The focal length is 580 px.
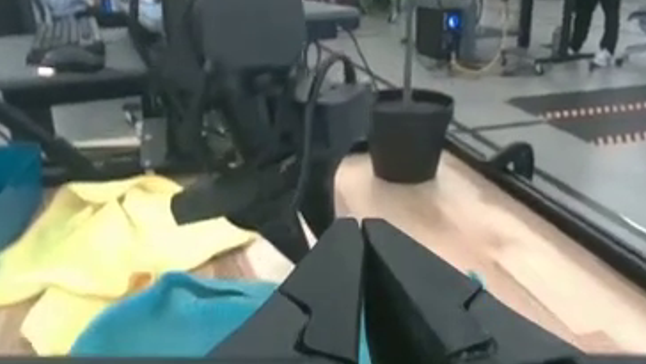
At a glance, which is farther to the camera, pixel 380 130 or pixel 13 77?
pixel 13 77

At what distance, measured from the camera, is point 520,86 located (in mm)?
4391

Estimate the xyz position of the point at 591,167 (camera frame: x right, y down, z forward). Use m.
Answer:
(1.369, -0.076, 2.978)

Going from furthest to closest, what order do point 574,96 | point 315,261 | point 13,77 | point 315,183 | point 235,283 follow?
point 574,96
point 13,77
point 235,283
point 315,183
point 315,261

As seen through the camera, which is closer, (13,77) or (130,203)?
(130,203)

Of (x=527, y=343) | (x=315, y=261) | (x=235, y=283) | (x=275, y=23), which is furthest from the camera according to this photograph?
(x=235, y=283)

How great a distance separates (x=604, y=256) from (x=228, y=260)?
1.176 ft

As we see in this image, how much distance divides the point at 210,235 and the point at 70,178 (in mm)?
251

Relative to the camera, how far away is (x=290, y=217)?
41.0cm

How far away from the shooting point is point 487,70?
472.6 centimetres

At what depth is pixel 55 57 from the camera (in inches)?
41.52

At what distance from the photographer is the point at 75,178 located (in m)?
0.73

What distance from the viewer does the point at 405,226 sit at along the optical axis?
0.62m

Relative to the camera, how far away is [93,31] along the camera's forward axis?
1256 millimetres

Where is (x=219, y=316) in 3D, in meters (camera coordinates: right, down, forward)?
(-0.083, 0.106, 0.461)

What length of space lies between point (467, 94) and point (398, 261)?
427.4cm

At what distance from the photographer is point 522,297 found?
50.4cm

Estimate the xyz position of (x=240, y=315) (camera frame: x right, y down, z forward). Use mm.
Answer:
(-66, 104, 461)

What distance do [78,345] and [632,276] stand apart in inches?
18.41

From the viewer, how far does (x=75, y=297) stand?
1.606 ft

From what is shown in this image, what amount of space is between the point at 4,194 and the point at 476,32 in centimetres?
473.9

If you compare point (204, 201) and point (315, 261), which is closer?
point (315, 261)

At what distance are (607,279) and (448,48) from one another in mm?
4527
